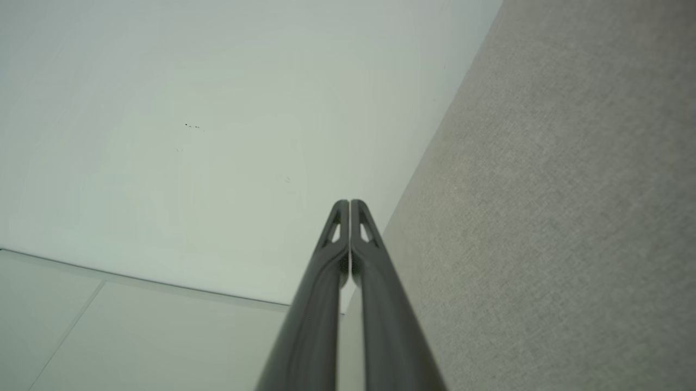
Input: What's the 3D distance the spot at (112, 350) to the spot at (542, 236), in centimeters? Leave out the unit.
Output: 104.6
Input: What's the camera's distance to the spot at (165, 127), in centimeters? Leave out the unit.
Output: 66.7
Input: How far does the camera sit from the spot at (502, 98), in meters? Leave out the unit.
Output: 0.260
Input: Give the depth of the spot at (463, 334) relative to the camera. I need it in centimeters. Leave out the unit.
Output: 23.3
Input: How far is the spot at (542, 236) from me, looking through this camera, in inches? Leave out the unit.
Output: 7.1
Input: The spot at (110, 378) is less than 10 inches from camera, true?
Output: no
